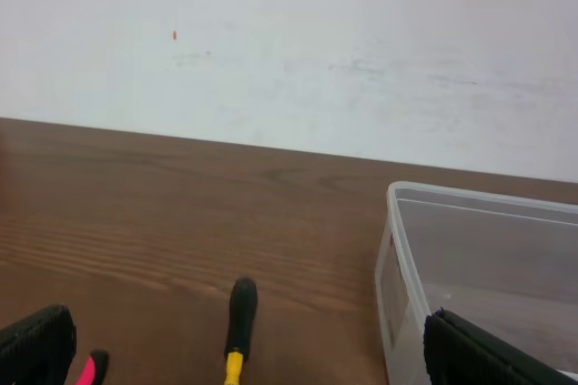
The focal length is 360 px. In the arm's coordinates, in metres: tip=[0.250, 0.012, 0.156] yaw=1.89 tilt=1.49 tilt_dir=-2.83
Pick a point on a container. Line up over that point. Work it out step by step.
Container: pixel (494, 256)
Going straight down, the gripper lands: below the picture
Error right in the picture ~ 0.233 m
Error up in the picture ~ 0.191 m
Picture right, in the arm's axes = (cos(yaw), sin(yaw)) = (cos(1.89), sin(1.89)) = (-0.314, 0.949)
Picture up, in the arm's axes = (-sin(yaw), cos(yaw)) = (-0.949, -0.314)
Move = error right * picture right + error up * picture up = 0.233 * (-0.314, 0.949) + 0.191 * (-0.949, -0.314) = (-0.254, 0.161) m
New position = tip + move = (0.250, 0.012) + (-0.254, 0.161) = (-0.004, 0.173) m
Distance to move = sqrt((-0.254)**2 + 0.161**2) = 0.301 m
Lined up before the move (within 0.02 m)? 0.301 >= 0.02, so no
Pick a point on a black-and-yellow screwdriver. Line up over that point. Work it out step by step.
Black-and-yellow screwdriver: pixel (244, 294)
Going straight down, the gripper lands: below the picture
Error right in the picture ~ 0.006 m
Error up in the picture ~ 0.167 m
Picture right, in the arm's axes = (cos(yaw), sin(yaw)) = (cos(1.89), sin(1.89)) = (-0.314, 0.949)
Picture up, in the arm's axes = (-sin(yaw), cos(yaw)) = (-0.949, -0.314)
Move = error right * picture right + error up * picture up = 0.006 * (-0.314, 0.949) + 0.167 * (-0.949, -0.314) = (-0.160, -0.047) m
New position = tip + move = (0.250, 0.012) + (-0.160, -0.047) = (0.090, -0.035) m
Distance to move = sqrt((-0.160)**2 + (-0.047)**2) = 0.167 m
Lined up before the move (within 0.02 m)? 0.167 >= 0.02, so no
